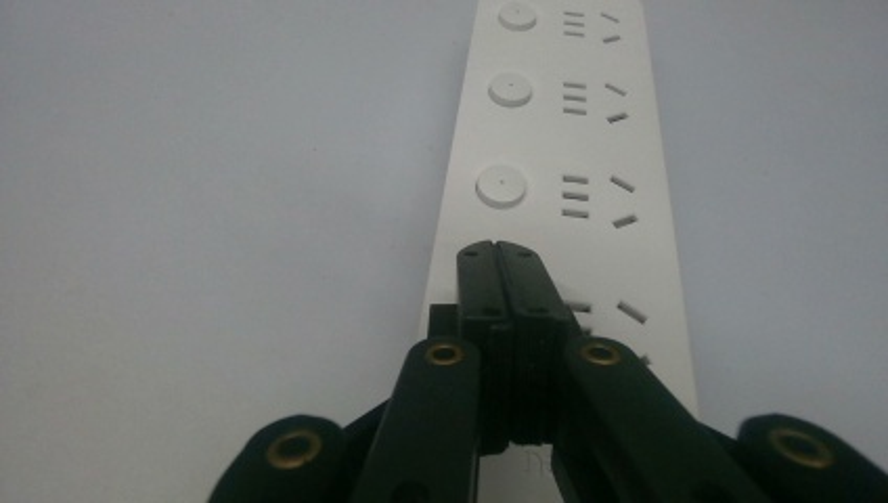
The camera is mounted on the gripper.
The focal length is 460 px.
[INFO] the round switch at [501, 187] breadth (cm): 1.3
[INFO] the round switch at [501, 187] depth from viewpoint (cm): 12.7
